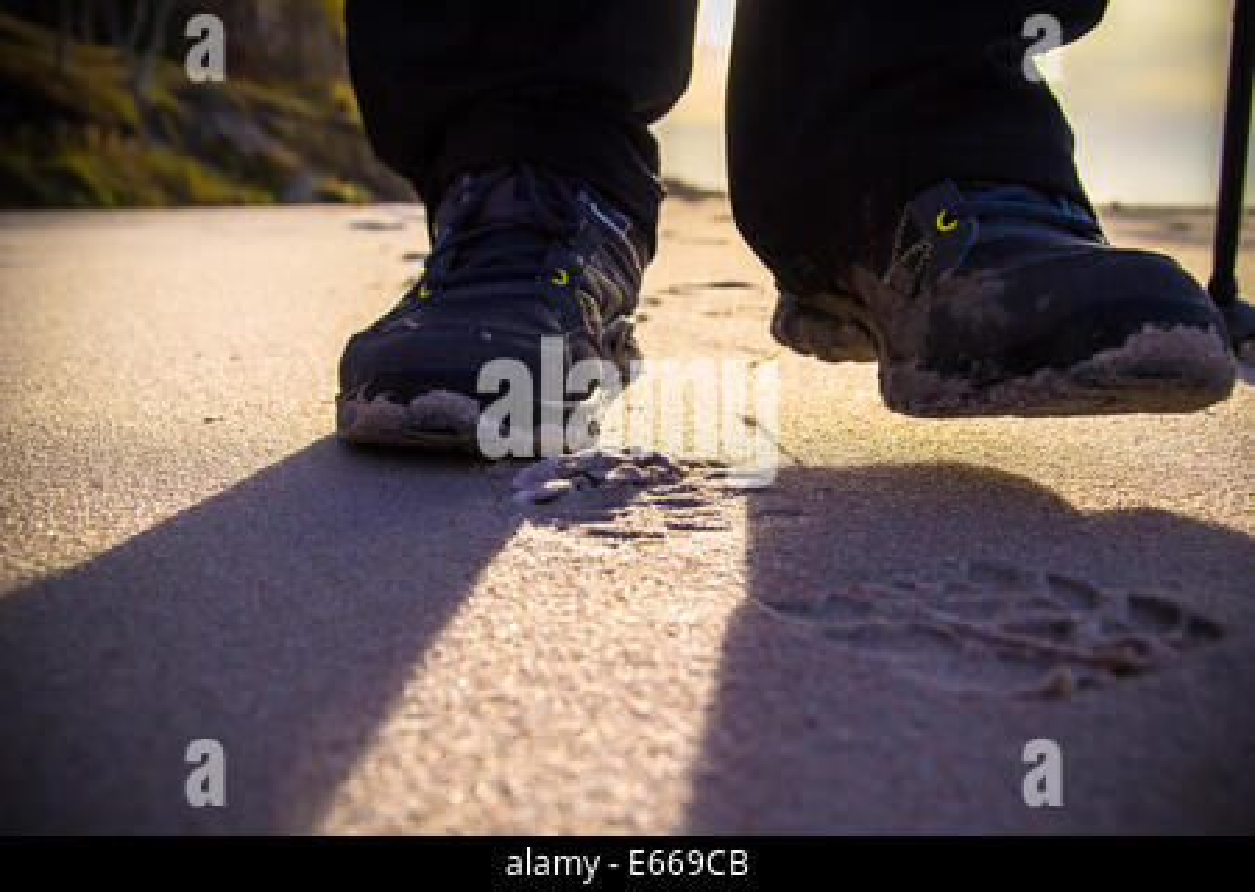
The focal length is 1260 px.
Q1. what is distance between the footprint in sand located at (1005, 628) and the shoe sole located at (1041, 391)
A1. Looks like 18.3 cm.

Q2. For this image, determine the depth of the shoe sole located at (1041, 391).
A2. Looks like 69.7 cm.

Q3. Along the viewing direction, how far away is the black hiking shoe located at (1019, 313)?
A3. Looks like 70.0 cm.

